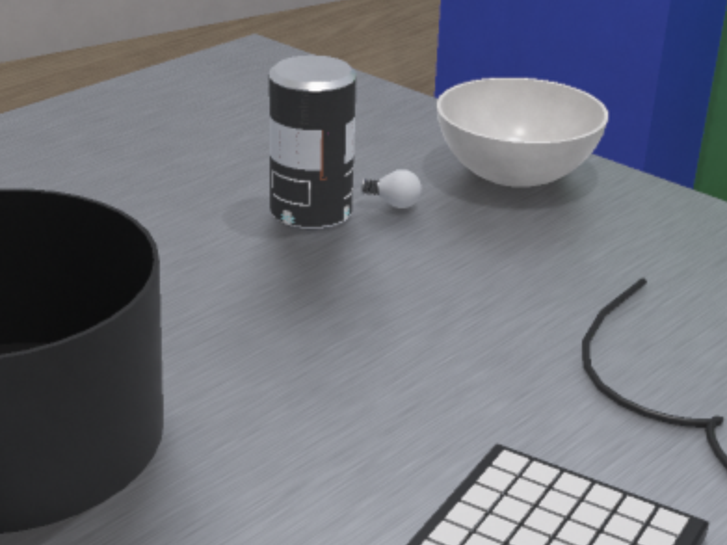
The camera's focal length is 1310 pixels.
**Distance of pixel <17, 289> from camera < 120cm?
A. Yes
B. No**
A. Yes

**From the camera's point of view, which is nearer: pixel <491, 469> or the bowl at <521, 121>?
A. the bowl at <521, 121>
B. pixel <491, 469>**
B. pixel <491, 469>

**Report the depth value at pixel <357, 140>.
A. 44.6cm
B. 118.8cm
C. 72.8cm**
B. 118.8cm

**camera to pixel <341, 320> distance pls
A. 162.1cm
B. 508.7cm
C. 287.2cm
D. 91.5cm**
D. 91.5cm

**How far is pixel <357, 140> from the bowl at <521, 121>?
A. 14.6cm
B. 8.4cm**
A. 14.6cm

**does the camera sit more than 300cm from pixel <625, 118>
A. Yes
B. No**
B. No

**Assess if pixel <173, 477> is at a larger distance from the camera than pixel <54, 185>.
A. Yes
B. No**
B. No

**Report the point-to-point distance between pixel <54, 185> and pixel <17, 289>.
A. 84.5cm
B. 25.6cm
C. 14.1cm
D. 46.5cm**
B. 25.6cm

